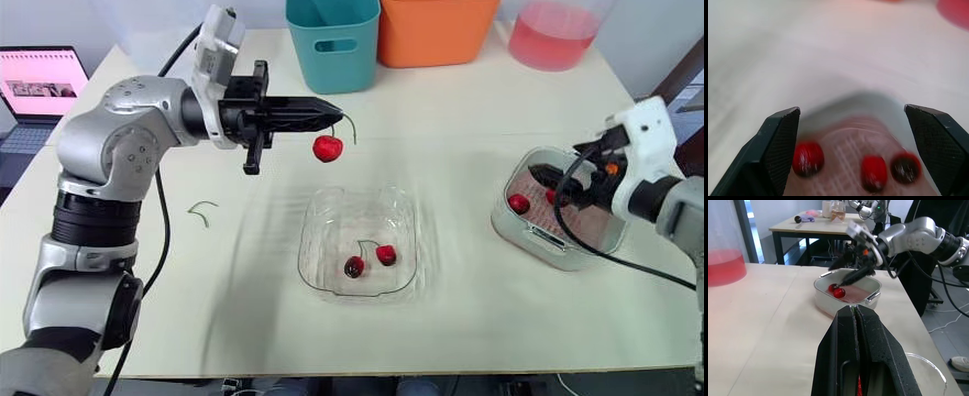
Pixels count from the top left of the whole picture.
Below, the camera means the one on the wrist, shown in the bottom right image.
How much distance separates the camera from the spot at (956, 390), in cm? The camera is 28.3 centimeters from the spot at (956, 390).
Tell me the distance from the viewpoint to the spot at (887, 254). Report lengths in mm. I'd say 388 millimeters.
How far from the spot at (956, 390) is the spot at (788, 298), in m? Just about 0.435 meters.
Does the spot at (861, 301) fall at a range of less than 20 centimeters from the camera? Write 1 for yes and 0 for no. 0
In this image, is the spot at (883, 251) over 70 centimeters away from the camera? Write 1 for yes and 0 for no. 0
